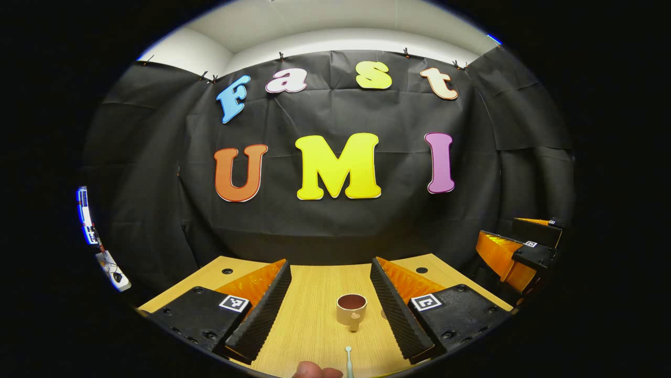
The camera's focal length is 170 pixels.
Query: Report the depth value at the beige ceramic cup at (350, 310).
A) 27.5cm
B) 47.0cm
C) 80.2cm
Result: A) 27.5cm
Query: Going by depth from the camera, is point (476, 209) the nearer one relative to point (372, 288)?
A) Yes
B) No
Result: B) No
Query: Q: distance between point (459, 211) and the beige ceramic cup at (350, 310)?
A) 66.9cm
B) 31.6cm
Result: A) 66.9cm
